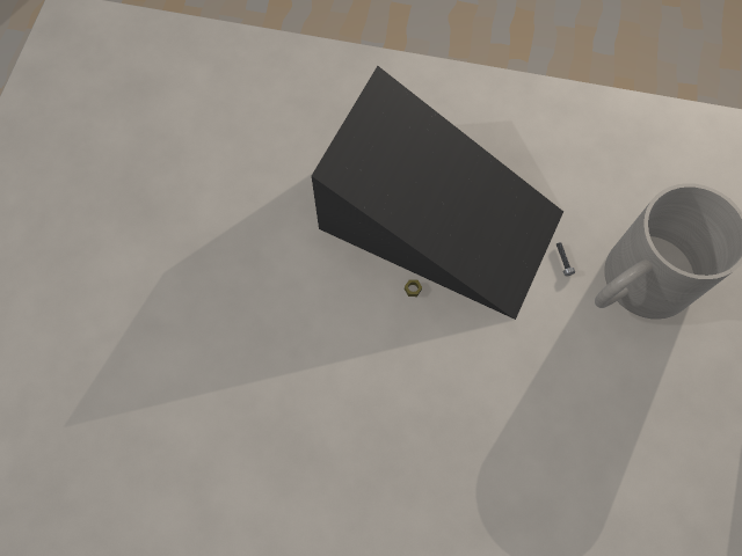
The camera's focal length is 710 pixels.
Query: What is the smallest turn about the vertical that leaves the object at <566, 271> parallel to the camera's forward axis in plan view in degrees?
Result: 15°
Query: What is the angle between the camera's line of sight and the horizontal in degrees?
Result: 69°
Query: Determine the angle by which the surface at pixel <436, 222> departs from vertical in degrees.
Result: 63°
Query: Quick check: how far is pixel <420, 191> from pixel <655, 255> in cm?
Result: 18 cm
